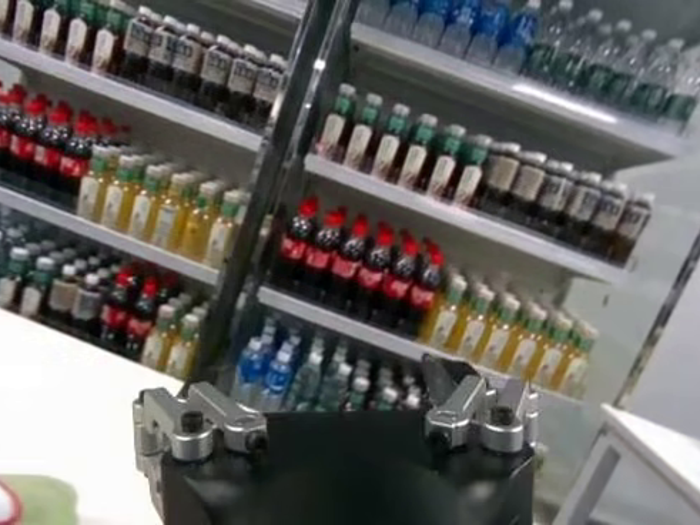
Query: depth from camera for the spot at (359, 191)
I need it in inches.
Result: 56.1
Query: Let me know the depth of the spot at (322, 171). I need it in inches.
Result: 46.0
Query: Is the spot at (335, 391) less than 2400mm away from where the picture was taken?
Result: Yep
